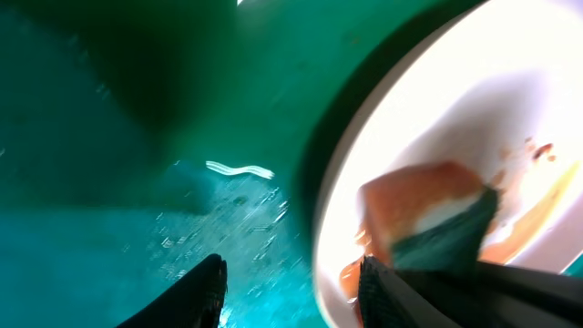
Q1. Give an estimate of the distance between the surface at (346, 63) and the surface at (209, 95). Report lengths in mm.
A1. 47

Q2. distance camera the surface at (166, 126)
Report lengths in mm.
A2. 92

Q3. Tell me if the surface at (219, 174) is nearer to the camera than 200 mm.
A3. Yes.

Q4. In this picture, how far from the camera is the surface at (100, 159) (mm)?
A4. 90

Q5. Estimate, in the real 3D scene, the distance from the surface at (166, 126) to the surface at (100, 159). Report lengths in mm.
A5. 22

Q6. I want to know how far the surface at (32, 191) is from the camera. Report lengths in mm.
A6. 88

